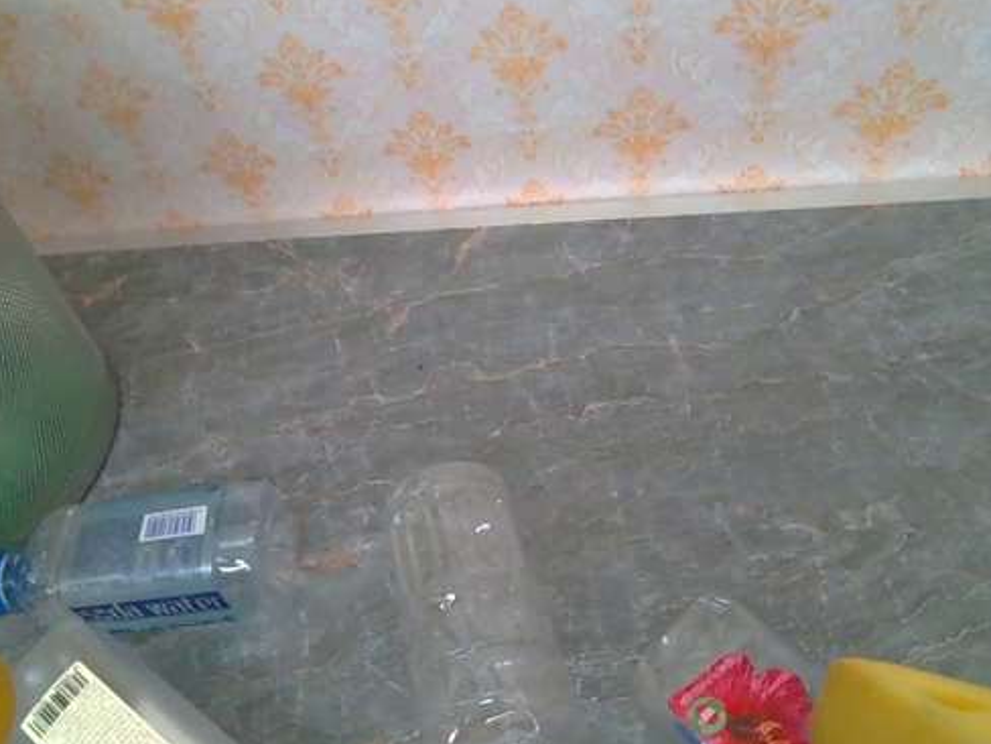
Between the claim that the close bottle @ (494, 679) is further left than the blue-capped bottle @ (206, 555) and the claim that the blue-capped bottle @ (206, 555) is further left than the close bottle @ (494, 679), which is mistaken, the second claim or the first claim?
The first claim

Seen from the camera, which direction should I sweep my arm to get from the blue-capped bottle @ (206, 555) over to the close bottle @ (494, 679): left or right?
Right

